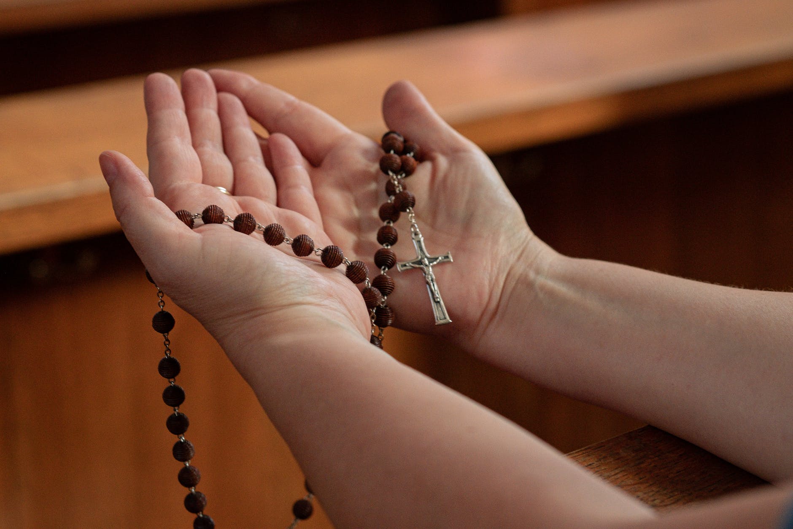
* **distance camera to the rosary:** 46.1 centimetres
